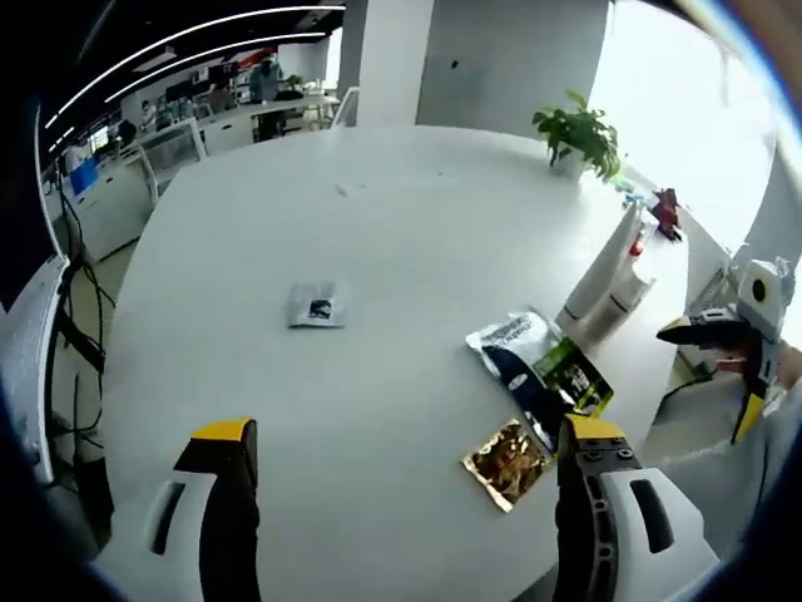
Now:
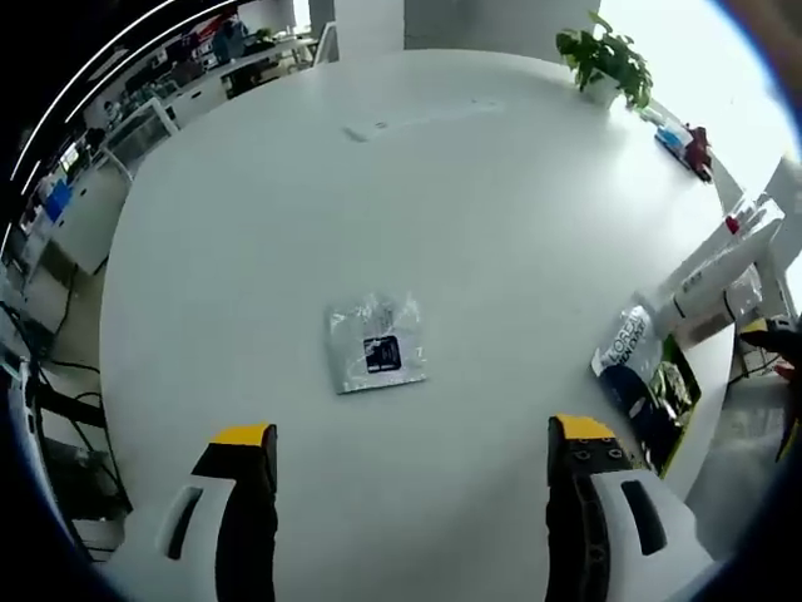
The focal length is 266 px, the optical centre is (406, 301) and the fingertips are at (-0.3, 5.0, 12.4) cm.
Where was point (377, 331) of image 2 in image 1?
[321, 296]
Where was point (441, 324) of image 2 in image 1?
[361, 300]
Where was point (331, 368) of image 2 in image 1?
[288, 313]
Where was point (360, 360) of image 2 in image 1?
[306, 310]
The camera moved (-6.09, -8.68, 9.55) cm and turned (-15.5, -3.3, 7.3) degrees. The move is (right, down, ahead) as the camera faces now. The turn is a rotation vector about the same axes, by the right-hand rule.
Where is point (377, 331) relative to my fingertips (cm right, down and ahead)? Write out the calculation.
Match in image 1: (321, 296)
Lens distortion: small
Without the rotation = (321, 296) rotated by (15.5, 3.3, -7.3) degrees = (330, 233)
Parallax in y = 233 - 331 = -98 px
Pixels from centre = 233 - 301 = -68 px
Depth = (focal length * move down - pixels from centre * move ahead) / parallax = (266 * (-8.68) - (-68) * 9.55) / (-98) = (-2308.88 - (-649.4)) / (-98) = -1659.48 / (-98) = 16.9 cm
Right of the camera = (x - centre x) * depth / focal length = (377 - 406) * 16.9 / 266 = -1.8 cm
Down from the camera = (y - centre y) * depth / focal length = (331 - 301) * 16.9 / 266 = 1.9 cm
From the fingertips = (right, down, depth) - fingertips = (-1.8, 1.9, 16.9) - (-0.3, 5.0, 12.4) = (-1.5, -3.1, 4.5) cm
If I closed now, would that point be between the fingertips? no
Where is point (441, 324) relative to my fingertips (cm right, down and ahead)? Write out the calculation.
Match in image 1: (361, 300)
Lens distortion: small
Without the rotation = (361, 300) rotated by (15.5, 3.3, -7.3) degrees = (371, 232)
Parallax in y = 232 - 324 = -92 px
Pixels from centre = 232 - 301 = -69 px
Depth = (focal length * move down - pixels from centre * move ahead) / parallax = (266 * (-8.68) - (-69) * 9.55) / (-92) = (-2308.88 - (-658.95)) / (-92) = -1649.93 / (-92) = 17.9 cm
Right of the camera = (x - centre x) * depth / focal length = (441 - 406) * 17.9 / 266 = 2.4 cm
Down from the camera = (y - centre y) * depth / focal length = (324 - 301) * 17.9 / 266 = 1.5 cm
From the fingertips = (right, down, depth) - fingertips = (2.4, 1.5, 17.9) - (-0.3, 5.0, 12.4) = (2.7, -3.5, 5.5) cm
If I closed now, would that point be between the fingertips? no
